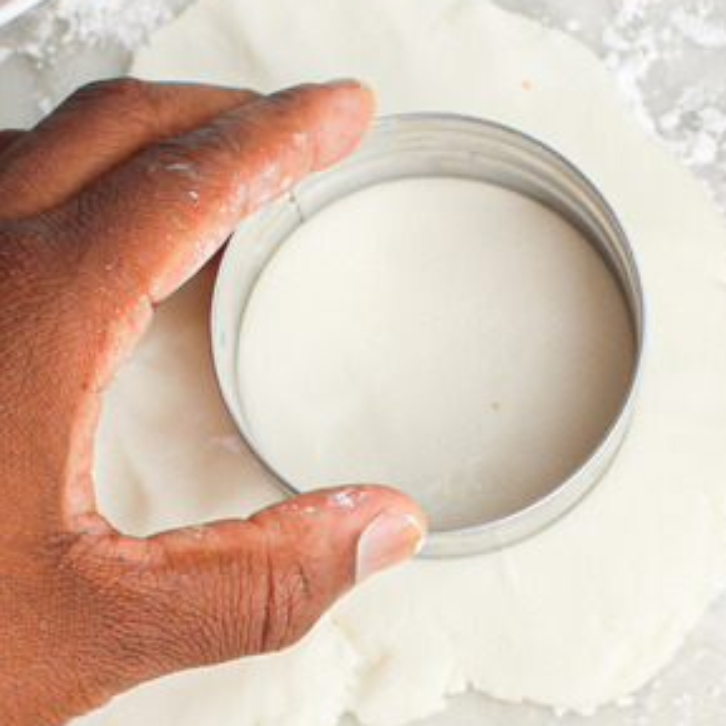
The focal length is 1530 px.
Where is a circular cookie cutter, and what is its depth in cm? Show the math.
Position in the image: (442, 160)
Endpoints: (316, 175), (623, 427)
Size in the image = √((623 - 316)² + (427 - 175)²) = 397 px
Actual size ≈ 7.3 cm
Distance = focal length · actual size / size in the image = 1530 · 7.3 / 397 = 28.1 cm
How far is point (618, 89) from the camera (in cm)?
30.2
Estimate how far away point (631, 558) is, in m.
0.285
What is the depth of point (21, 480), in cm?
23.4
